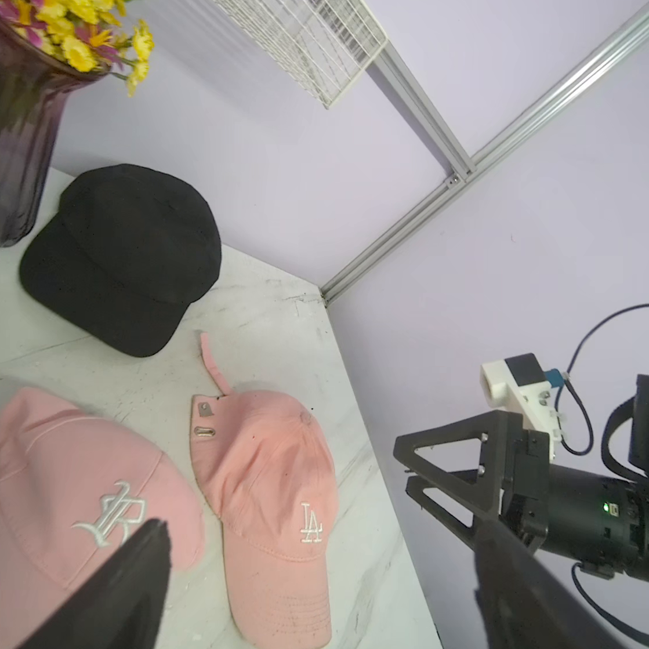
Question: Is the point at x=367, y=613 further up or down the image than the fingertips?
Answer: down

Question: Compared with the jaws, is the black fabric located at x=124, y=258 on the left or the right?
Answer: left

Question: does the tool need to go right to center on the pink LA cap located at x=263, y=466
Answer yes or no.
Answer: no

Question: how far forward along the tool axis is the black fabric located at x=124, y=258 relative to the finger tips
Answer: about 37.7 centimeters

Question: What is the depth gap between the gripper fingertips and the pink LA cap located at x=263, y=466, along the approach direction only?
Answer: about 25.5 centimeters

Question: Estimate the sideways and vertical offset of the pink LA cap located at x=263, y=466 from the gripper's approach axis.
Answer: left: 7.1 centimeters; down: 24.2 centimeters

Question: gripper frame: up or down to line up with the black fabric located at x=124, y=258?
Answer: down

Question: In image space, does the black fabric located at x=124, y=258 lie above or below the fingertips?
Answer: above

